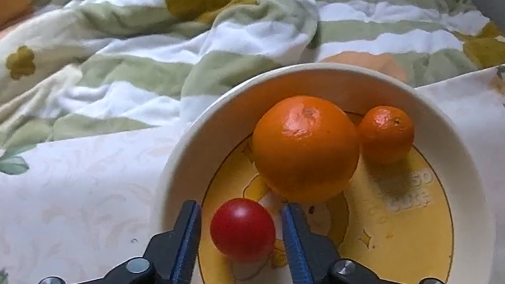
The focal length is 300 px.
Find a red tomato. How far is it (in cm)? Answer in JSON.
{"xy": [243, 234], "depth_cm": 13.5}
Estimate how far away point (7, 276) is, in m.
0.14
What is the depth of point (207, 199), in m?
0.17
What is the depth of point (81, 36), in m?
0.47
